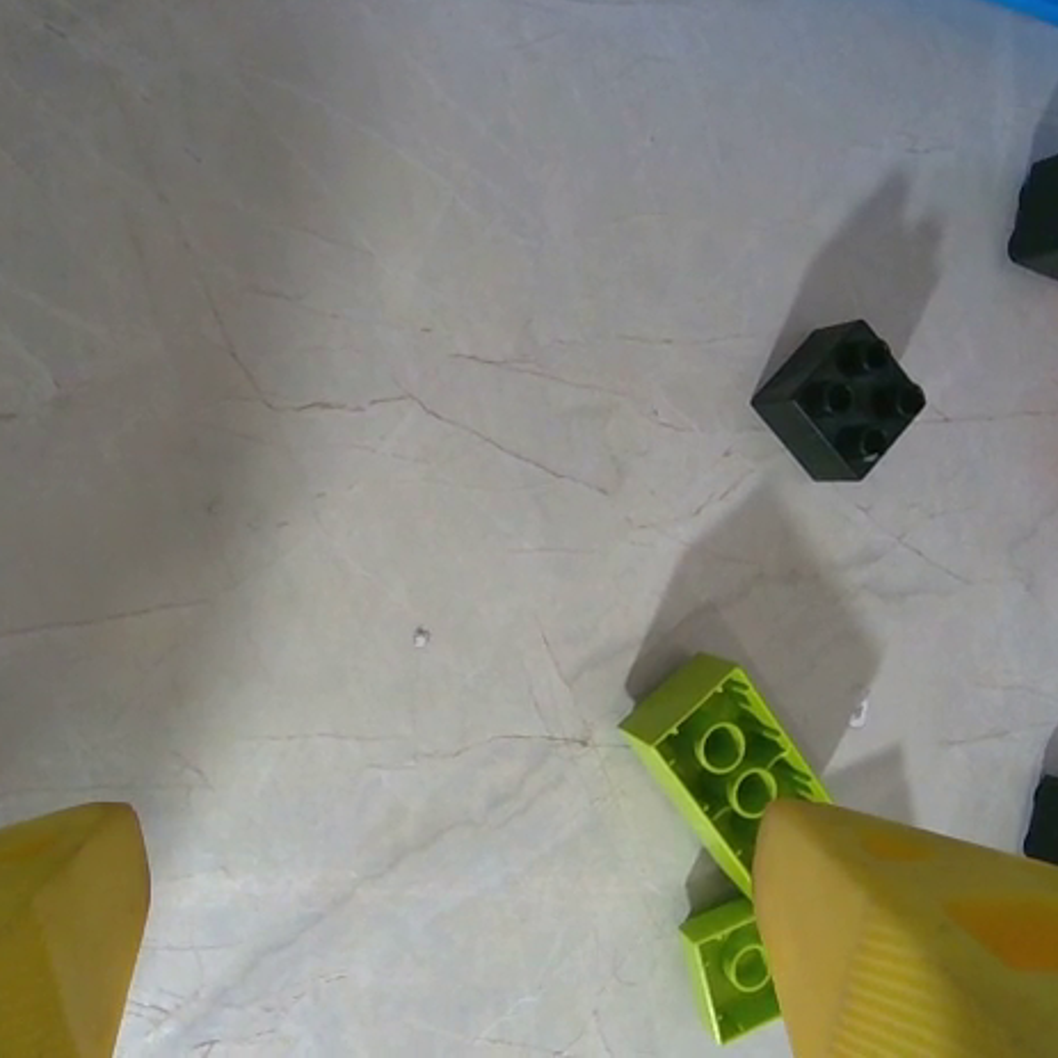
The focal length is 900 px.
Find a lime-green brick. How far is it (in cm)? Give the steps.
Pixel: (707, 736)
Edge pixels: (679, 807), (782, 731)
Apparent size = √((782 - 679)² + (807 - 731)²) = 128 px
Actual size ≈ 3.4 cm
Distance = focal length × actual size / apparent size = 900 × 3.4 / 128 = 23.9 cm
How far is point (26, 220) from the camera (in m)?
0.201
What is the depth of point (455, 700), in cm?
23.2
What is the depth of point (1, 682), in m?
0.203
